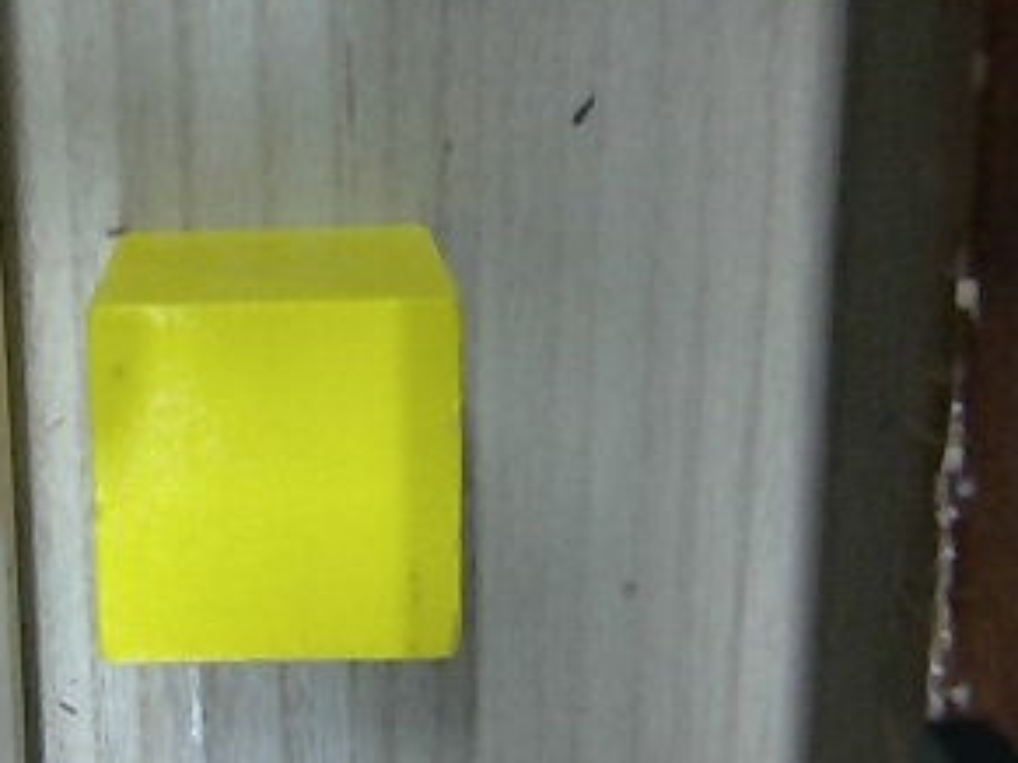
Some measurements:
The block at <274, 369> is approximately 4.9 cm in width.
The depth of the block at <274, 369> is 21.4 cm.
